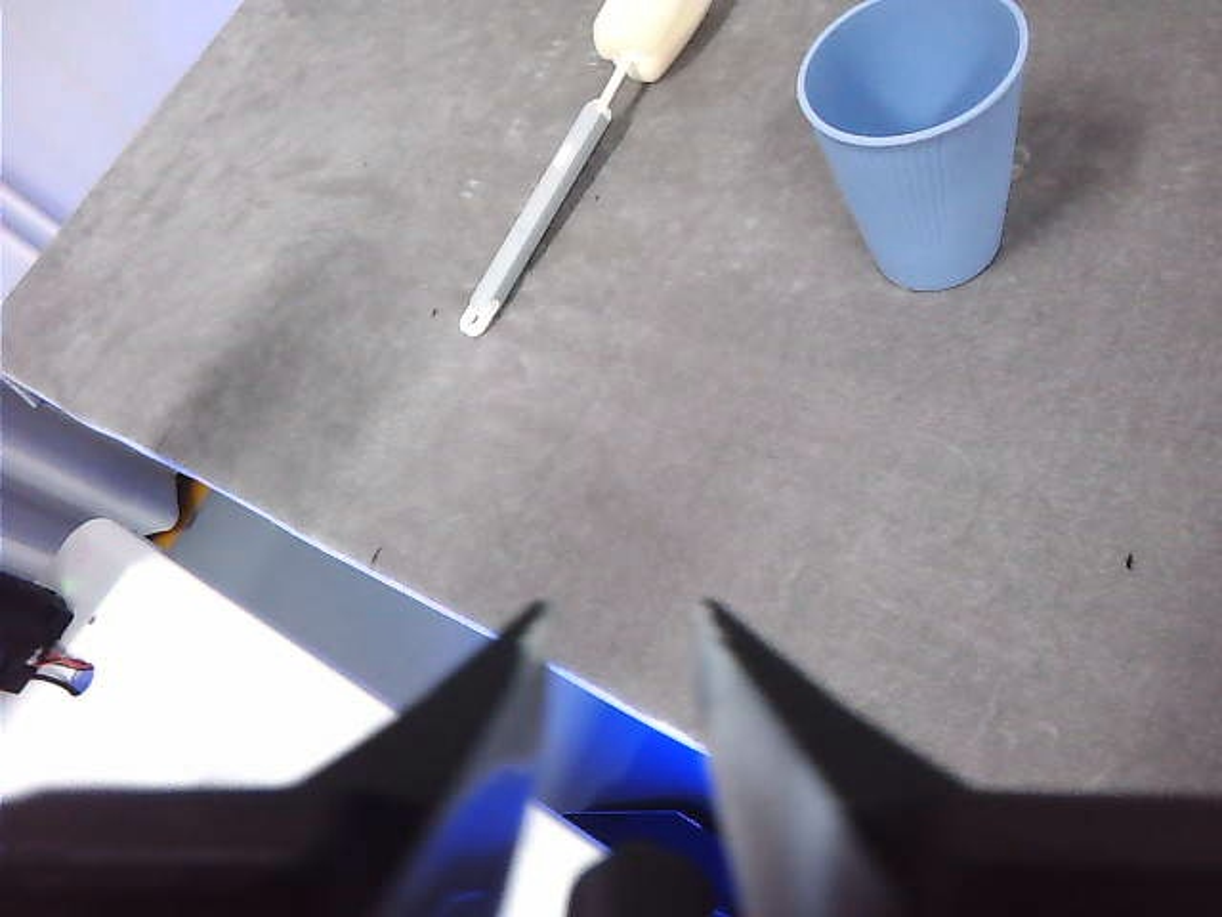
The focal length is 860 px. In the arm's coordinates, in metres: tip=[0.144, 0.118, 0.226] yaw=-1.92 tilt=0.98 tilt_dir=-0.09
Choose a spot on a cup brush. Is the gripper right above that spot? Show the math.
Cup brush: at (556, 182)
Spot straight below the gripper: (842, 841)
Error right in the image ≈ -0.120 m
Error up in the image ≈ 0.369 m
Image right, in the arm's axes = (cos(yaw), sin(yaw)) = (cos(-1.92), sin(-1.92)) = (-0.342, -0.940)
Image up, in the arm's axes = (-sin(yaw), cos(yaw)) = (0.940, -0.342)
Move = error right · image right + error up · image up = -0.120 · (-0.342, -0.940) + 0.369 · (0.940, -0.342) = (0.388, -0.013) m
New position = tip + move = (0.144, 0.118) + (0.388, -0.013) = (0.532, 0.105) m
Length of the move = √(0.388² + (-0.013)²) = 0.388 m
Lined up (within 0.02 m)? 0.388 ≥ 0.02, so no
